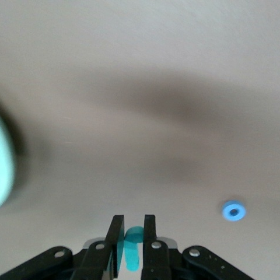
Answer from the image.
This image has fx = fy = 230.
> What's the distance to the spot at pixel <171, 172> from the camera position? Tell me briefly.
25.6 centimetres from the camera.
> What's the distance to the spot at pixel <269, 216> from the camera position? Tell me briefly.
26.3 centimetres from the camera.
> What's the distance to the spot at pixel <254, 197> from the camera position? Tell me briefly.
25.5 centimetres from the camera.
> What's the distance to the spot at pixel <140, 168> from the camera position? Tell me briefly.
25.9 centimetres from the camera.
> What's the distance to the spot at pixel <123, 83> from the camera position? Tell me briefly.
22.5 centimetres from the camera.
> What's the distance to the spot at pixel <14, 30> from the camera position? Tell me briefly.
21.8 centimetres from the camera.
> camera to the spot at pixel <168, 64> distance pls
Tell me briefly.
Estimated at 21.2 centimetres.
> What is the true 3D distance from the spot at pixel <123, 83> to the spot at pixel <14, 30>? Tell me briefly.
Best guess: 11.4 centimetres.
